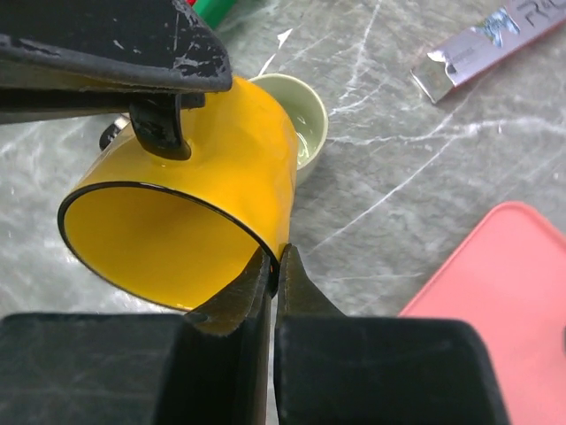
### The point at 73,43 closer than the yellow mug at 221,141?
yep

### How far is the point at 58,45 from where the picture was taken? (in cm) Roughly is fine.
roughly 7 cm

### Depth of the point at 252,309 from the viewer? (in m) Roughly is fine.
roughly 0.08 m

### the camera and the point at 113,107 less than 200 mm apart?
yep

